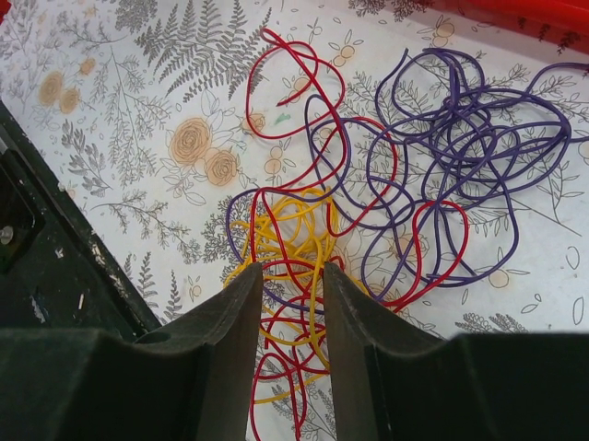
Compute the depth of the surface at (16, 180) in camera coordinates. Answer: 14.8 inches
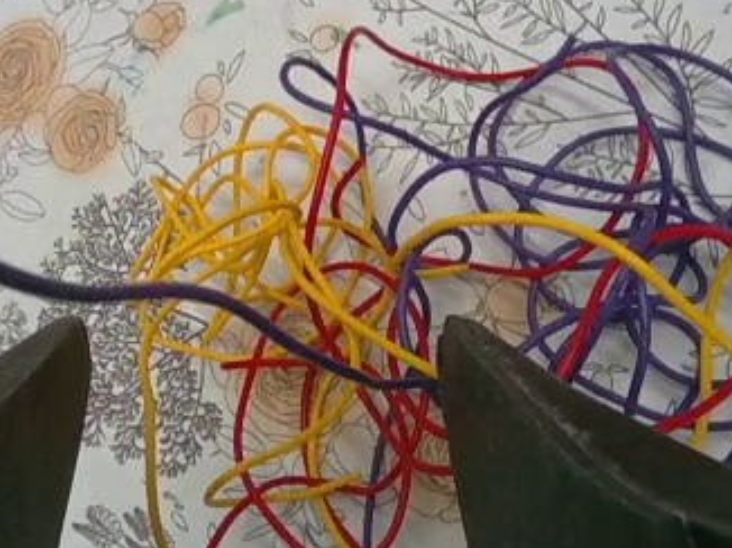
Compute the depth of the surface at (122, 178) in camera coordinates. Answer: 9.9 inches
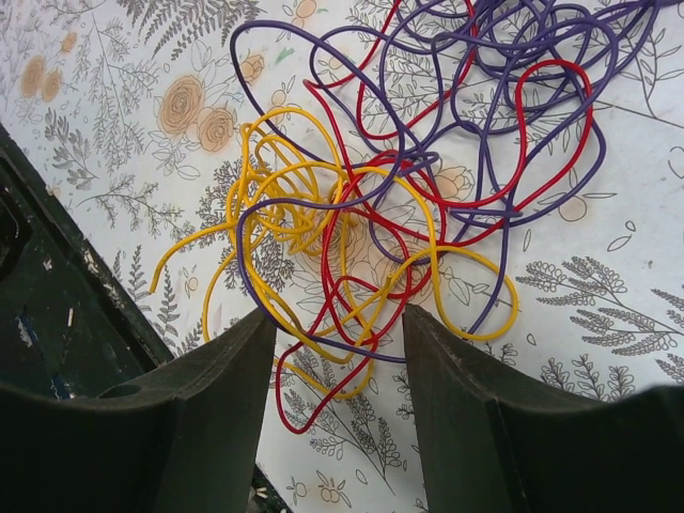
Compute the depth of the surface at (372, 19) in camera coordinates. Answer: 8.0 inches
